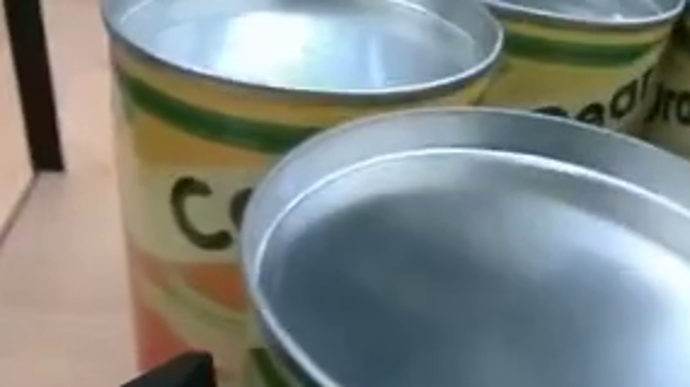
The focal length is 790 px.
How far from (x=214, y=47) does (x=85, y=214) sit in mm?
139

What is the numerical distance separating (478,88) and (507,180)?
0.94 inches

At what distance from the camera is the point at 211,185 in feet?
0.407

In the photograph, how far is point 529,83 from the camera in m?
0.154

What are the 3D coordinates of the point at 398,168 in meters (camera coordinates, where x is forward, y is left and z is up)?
(0.104, -0.007, 0.003)

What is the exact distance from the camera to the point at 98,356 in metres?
0.205

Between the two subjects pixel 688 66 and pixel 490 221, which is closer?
pixel 490 221

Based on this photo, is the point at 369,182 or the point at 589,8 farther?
the point at 589,8

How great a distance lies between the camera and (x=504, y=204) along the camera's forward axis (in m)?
0.101

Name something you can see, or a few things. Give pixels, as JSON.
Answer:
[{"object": "tomato can", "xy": [553, 351]}]

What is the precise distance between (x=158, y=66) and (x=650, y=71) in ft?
0.340

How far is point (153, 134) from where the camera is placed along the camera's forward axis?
12.5cm

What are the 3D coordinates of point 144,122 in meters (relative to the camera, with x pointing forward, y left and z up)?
(0.126, 0.031, 0.011)

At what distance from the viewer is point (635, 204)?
0.338 ft

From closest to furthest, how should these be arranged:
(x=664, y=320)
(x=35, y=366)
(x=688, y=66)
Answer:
(x=664, y=320), (x=688, y=66), (x=35, y=366)

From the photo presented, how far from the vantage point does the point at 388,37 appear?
14.3cm

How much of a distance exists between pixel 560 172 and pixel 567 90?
0.176 ft

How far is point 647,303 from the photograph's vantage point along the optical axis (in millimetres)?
89
